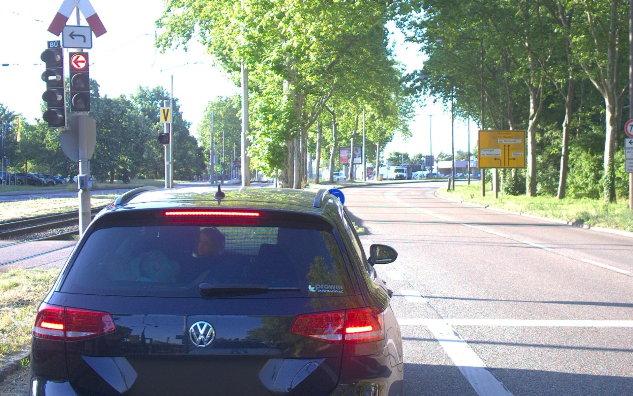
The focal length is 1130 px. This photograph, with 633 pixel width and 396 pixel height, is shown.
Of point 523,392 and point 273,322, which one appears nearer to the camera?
point 273,322

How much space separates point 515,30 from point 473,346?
184ft

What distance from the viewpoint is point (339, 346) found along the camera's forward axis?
187 inches

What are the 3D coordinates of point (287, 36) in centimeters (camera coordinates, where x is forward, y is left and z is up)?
(4229, 101, 585)

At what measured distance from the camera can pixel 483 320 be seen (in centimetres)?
1208

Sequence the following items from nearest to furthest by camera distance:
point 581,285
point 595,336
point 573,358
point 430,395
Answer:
point 430,395 → point 573,358 → point 595,336 → point 581,285

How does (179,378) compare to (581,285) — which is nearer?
(179,378)

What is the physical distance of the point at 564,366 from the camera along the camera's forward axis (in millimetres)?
9247

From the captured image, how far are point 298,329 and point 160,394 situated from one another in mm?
643

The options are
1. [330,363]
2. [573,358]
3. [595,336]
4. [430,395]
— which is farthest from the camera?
[595,336]

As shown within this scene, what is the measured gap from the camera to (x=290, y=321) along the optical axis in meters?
4.78

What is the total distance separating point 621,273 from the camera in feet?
61.2

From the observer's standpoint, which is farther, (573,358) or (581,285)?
(581,285)

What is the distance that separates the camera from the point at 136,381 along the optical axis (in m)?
4.84

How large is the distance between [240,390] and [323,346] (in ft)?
1.30

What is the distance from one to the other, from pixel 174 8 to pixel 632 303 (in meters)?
49.5

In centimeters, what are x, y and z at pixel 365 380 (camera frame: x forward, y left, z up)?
(486, -22, -79)

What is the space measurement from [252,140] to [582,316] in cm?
3092

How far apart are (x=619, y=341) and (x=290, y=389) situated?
6.67m

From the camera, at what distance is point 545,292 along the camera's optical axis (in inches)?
598

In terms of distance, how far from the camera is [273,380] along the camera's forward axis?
478 cm

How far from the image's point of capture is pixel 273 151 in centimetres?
4051

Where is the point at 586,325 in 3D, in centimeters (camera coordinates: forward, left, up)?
(1169, -281, -135)
